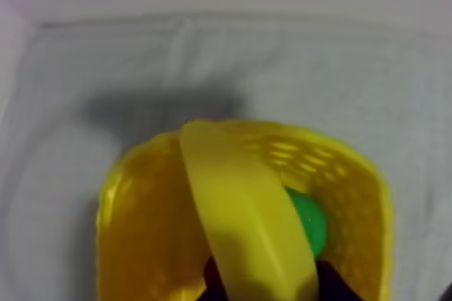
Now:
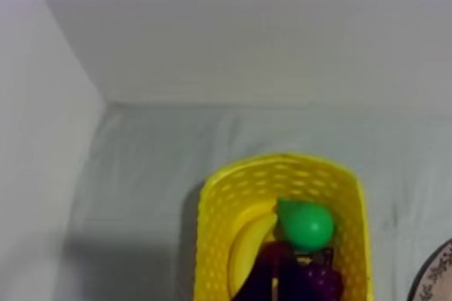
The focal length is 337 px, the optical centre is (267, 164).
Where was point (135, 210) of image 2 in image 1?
[61, 179]
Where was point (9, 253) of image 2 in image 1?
out of view
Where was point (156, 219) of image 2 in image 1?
[85, 193]
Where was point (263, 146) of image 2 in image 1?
[231, 77]
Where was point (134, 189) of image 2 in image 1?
[58, 149]
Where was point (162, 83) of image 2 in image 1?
out of view
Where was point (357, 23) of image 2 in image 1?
out of view
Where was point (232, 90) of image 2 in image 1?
out of view
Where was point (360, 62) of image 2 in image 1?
out of view
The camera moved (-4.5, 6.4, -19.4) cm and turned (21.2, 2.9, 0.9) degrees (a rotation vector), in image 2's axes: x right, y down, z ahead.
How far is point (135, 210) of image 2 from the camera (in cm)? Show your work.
Same point in image 1: (61, 179)
Lens distortion: too large to triangulate
Depth ≈ 47.5 cm
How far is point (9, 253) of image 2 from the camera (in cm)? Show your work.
Same point in image 1: out of view, so can't triangulate
Depth ≈ 32.6 cm
